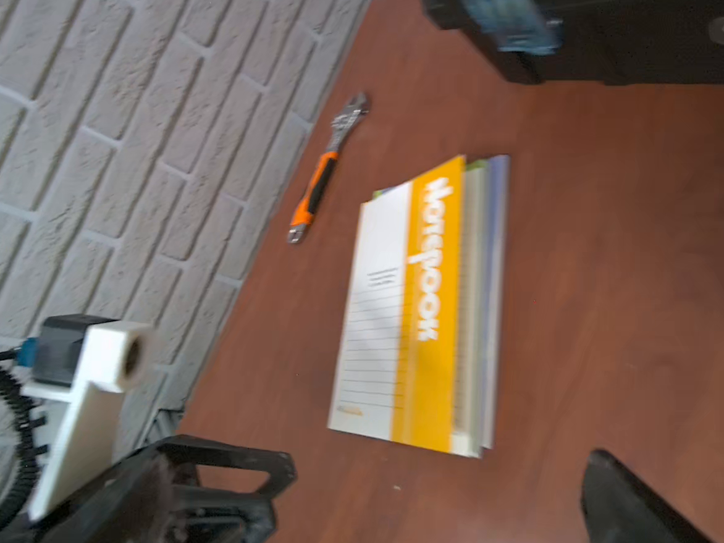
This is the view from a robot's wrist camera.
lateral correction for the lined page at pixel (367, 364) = left
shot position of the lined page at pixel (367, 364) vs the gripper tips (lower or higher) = higher
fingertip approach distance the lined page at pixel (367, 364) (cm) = 22
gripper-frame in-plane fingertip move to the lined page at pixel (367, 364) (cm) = left 1, down 17
